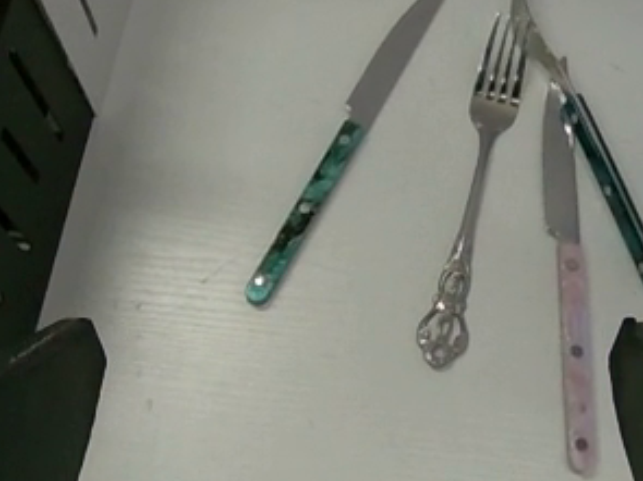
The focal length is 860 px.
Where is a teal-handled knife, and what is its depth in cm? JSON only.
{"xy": [393, 53], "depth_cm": 49.7}
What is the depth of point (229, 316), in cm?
43.6
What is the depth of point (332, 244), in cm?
45.2
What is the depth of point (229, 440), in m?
0.413
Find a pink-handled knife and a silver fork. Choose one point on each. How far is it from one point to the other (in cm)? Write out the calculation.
Pink-handled knife: pixel (559, 162), depth: about 47.2 cm
Silver fork: pixel (441, 336), depth: about 43.3 cm
Offset across the image: about 11.4 cm
Depth offset = 47.2 - 43.3 = 3.9 cm
Straight-line distance = sqrt(offset across the image^2 + depth offset^2) = sqrt(11.4^2 + 3.9^2) = 12.0 cm
